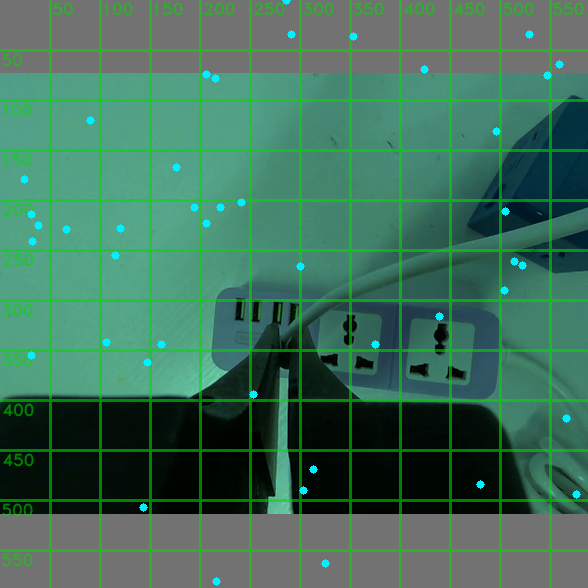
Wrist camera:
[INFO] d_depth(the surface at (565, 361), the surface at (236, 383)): 0.13 meters
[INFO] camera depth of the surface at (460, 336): 0.19 meters
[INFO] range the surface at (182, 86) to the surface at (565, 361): 0.30 meters
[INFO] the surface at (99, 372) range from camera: 0.25 meters
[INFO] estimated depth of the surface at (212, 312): 0.24 meters
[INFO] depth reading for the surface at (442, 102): 0.22 meters
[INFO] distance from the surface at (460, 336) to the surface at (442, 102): 0.15 meters
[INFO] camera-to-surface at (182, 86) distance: 0.24 meters
